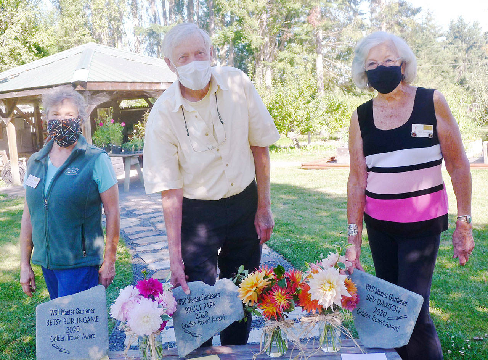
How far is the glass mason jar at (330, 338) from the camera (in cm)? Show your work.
Edges: (327, 321), (327, 352)
Real size ≈ 12.6 cm
Size in pixels = 352 - 321 = 31 px
Focal length ≈ 420 px
Distance = focal length * real size / size in pixels = 420 * 12.6 / 31 = 170.7 cm
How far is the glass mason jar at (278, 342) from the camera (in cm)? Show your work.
Edges: (279, 327), (269, 356)
Real size ≈ 12.3 cm
Size in pixels = sqrt((279 - 269)^2 + (356 - 327)^2) = 31 px
Distance = focal length * real size / size in pixels = 420 * 12.3 / 31 = 166.6 cm
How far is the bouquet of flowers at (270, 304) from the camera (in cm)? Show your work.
Edges: (268, 266), (268, 355)
Real size ≈ 35.8 cm
Size in pixels = 355 - 266 = 89 px
Distance = focal length * real size / size in pixels = 420 * 35.8 / 89 = 168.9 cm
